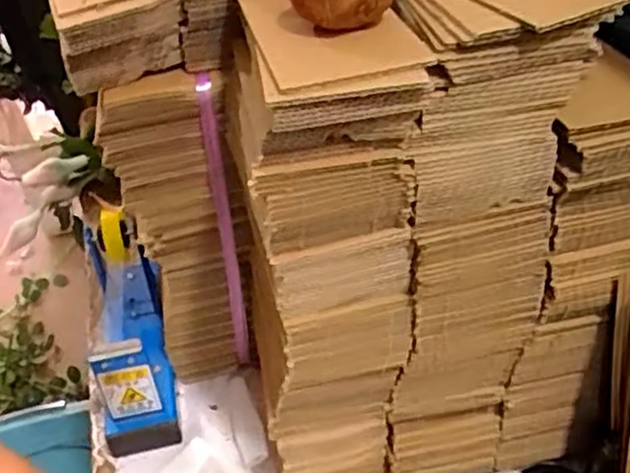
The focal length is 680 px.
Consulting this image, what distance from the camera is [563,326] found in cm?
45.1

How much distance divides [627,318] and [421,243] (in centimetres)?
15.2

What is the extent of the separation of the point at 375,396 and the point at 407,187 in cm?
16.6

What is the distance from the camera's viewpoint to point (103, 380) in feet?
1.73

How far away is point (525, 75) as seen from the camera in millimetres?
345

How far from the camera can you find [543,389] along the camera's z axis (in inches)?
19.29

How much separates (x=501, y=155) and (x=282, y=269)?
0.13 metres

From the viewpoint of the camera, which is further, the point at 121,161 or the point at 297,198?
the point at 121,161

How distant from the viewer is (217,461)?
56.2cm

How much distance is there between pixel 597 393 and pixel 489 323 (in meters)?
0.13

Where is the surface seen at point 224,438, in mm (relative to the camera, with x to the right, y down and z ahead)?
(-78, 173, 586)

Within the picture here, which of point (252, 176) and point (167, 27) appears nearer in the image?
point (252, 176)

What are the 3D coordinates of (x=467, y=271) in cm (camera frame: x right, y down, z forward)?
(8.9, 2.0, 40.4)

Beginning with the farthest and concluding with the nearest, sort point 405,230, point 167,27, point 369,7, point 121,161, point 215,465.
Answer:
point 215,465 > point 121,161 > point 167,27 > point 405,230 > point 369,7

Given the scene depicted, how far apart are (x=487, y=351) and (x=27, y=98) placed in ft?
7.32

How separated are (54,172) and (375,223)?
1.940 feet

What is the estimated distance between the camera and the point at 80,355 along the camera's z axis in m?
1.82

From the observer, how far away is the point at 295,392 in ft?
1.43

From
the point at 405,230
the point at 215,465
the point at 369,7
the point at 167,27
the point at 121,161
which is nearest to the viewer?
the point at 369,7

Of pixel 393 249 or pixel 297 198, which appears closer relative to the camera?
pixel 297 198

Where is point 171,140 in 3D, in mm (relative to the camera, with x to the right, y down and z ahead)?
(-102, -68, 475)

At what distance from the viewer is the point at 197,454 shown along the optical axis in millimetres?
545

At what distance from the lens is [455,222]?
1.266 feet
